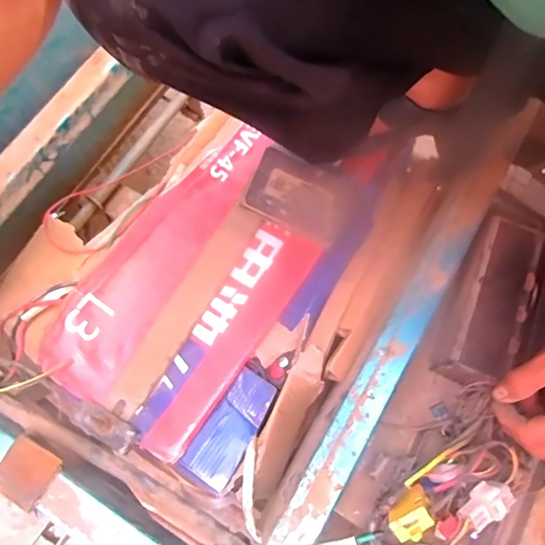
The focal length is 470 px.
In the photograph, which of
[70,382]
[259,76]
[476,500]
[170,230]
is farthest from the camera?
[170,230]

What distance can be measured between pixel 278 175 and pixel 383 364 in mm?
252

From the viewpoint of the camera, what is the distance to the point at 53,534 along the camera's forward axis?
442mm

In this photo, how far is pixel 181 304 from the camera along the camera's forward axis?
54.9 cm

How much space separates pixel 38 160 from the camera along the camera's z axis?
567 mm

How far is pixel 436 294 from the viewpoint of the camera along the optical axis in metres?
0.49

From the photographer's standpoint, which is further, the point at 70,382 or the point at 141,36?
the point at 70,382

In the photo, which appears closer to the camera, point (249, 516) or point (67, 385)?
point (249, 516)

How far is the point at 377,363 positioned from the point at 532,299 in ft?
0.66

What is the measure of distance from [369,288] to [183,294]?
22.0cm

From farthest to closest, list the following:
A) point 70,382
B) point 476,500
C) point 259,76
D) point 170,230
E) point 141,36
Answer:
point 170,230, point 70,382, point 476,500, point 259,76, point 141,36

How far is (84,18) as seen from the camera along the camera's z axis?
27.0cm

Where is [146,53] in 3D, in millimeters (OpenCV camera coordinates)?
(-73, -127, 269)

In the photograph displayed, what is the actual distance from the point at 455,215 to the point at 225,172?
0.952 feet

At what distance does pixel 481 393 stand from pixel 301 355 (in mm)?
194

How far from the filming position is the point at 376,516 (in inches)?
17.61

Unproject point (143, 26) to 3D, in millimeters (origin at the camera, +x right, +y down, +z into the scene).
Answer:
(-68, -130, 246)

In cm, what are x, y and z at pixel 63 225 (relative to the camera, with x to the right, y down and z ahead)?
(-26.6, -6.0, 59.4)

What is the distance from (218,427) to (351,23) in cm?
40.0

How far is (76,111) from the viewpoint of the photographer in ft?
1.92

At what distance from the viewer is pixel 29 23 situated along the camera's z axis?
0.30 metres

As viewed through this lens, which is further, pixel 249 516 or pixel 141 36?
pixel 249 516

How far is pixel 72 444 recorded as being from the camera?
18.91 inches
